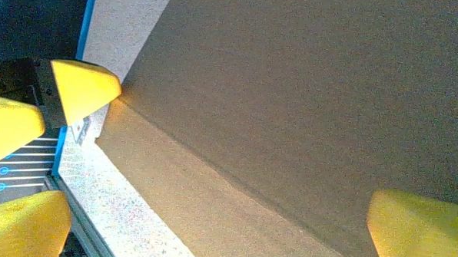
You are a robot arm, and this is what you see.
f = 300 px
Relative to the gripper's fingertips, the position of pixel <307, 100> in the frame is higher.
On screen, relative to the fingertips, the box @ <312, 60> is higher.
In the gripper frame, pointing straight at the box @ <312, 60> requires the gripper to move up.
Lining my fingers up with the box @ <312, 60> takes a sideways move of 48 mm to the right.
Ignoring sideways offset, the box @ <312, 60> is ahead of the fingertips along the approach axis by 75 mm.
